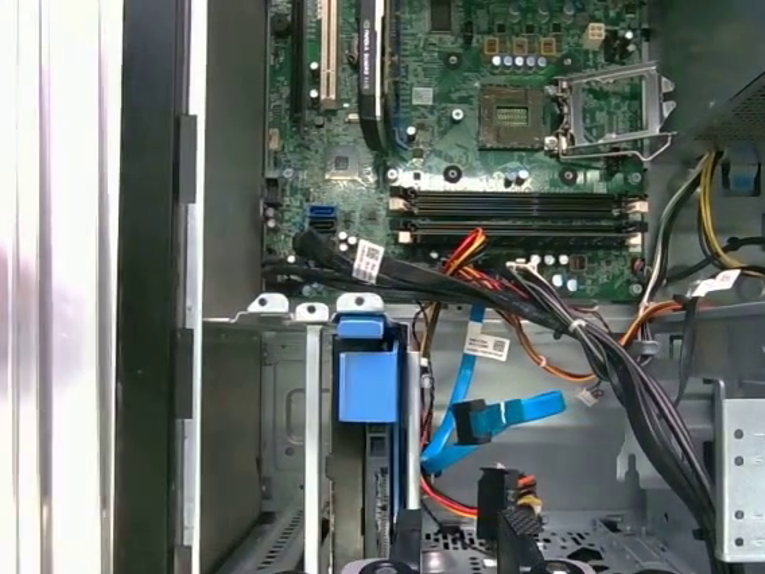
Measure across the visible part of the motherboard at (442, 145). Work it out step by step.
True size ≈ 24.0 cm
Endpoints: (267, 140), (648, 151)
Size in the image = √((648 - 267)² + (151 - 140)²) = 381 px
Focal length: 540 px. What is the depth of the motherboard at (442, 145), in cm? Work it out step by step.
Distance = focal length · true size / size in the image = 540 · 24.0 / 381 = 34.0 cm
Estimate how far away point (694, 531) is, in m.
0.232
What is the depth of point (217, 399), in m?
0.271
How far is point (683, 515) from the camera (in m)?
0.302
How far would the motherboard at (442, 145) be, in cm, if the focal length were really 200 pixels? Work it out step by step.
Distance = focal length · true size / size in the image = 200 · 24.0 / 381 = 12.6 cm
